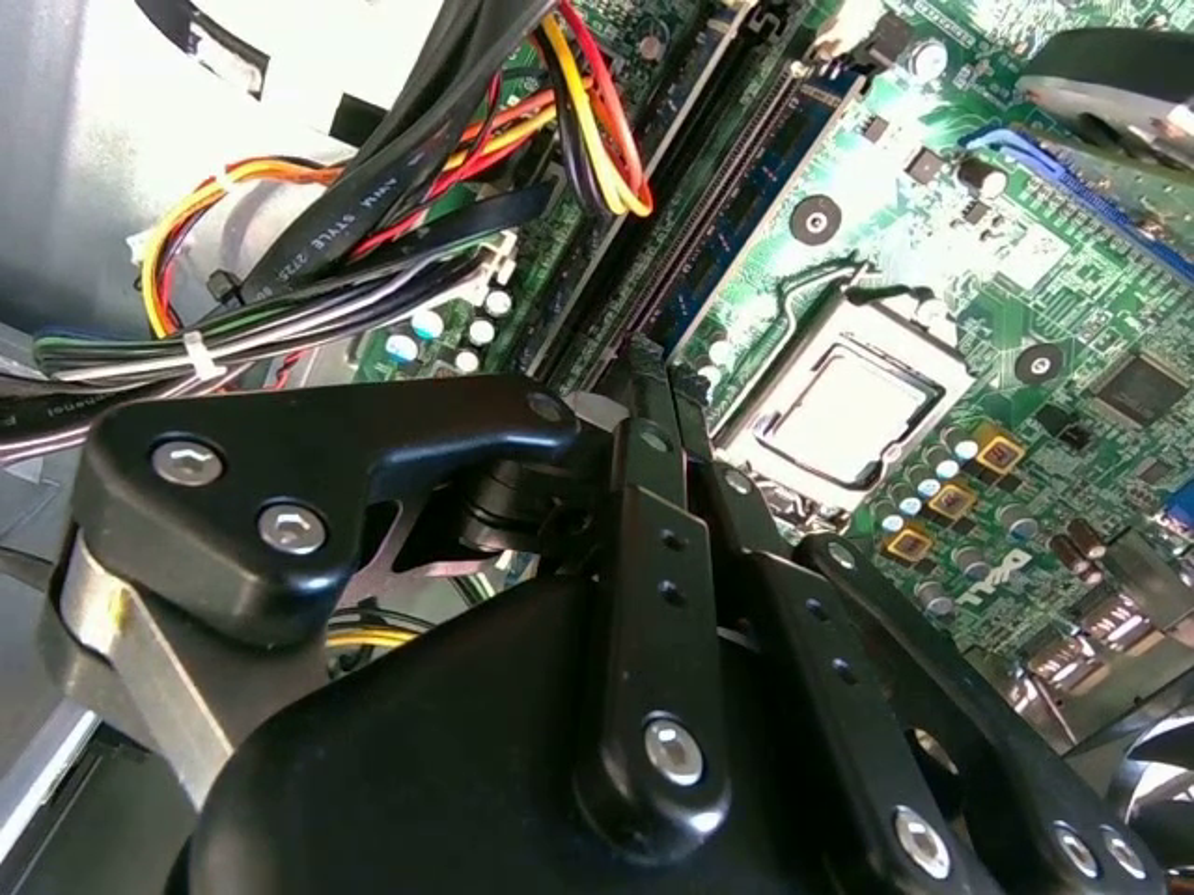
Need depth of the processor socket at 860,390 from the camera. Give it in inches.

Roughly 7.5 inches.

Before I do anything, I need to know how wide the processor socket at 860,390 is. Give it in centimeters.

Roughly 5.4 centimeters.

